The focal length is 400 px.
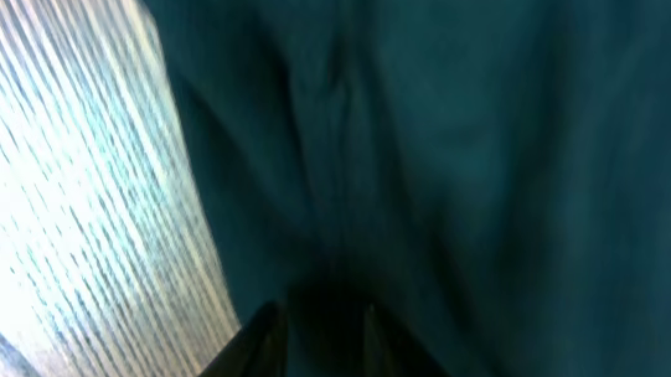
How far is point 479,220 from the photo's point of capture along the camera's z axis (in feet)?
0.38

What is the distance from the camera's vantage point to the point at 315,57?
102 millimetres

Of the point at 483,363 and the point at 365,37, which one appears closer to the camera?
the point at 365,37

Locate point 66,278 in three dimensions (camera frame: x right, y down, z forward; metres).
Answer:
(-0.076, 0.025, 0.112)

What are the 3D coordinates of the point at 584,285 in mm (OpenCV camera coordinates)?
(76, 30, 125)

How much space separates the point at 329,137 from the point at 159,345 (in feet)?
0.26

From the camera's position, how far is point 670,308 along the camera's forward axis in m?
0.13

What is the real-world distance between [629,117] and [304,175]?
98 mm

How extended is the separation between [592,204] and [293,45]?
99 mm

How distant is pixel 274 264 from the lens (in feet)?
0.36

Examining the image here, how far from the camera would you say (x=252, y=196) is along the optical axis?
0.11 meters

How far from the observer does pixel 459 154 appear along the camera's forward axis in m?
0.11

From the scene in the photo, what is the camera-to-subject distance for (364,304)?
11.5 centimetres

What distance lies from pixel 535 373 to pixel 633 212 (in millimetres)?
58

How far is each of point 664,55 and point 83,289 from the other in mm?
181

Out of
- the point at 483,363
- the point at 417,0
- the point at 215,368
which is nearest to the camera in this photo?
the point at 215,368

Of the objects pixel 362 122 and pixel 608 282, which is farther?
pixel 608 282

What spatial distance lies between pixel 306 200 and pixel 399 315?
0.04m

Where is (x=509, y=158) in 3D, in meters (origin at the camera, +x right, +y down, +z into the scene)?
(0.050, -0.009, 0.116)

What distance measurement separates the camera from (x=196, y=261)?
116 millimetres

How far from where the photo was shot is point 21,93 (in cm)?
10.2

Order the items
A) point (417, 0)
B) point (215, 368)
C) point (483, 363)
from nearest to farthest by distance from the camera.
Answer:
1. point (215, 368)
2. point (417, 0)
3. point (483, 363)
